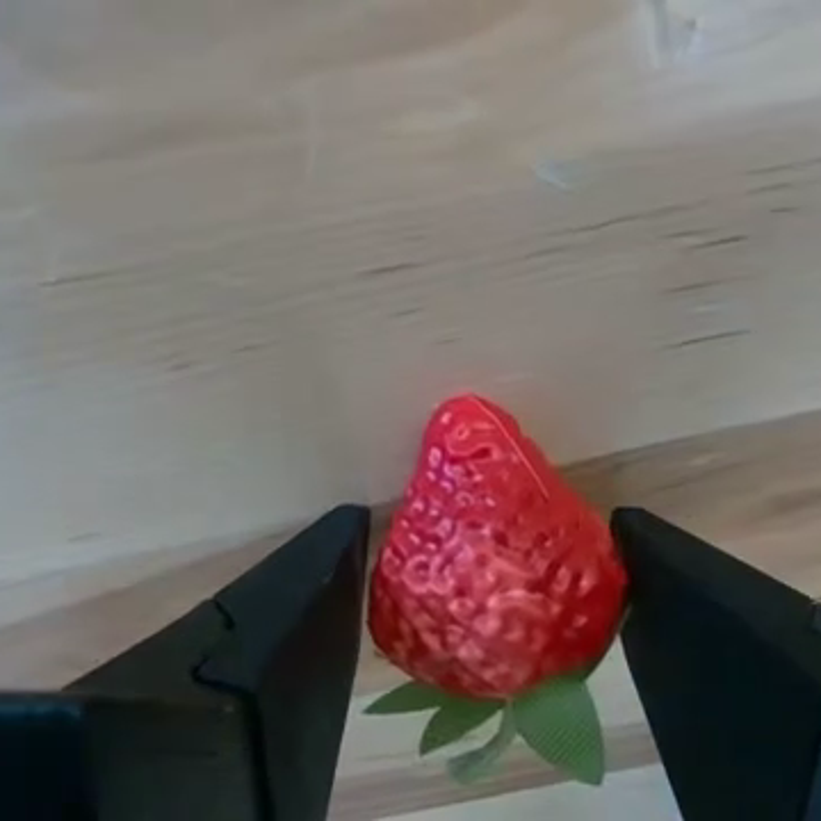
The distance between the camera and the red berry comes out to 8 centimeters.
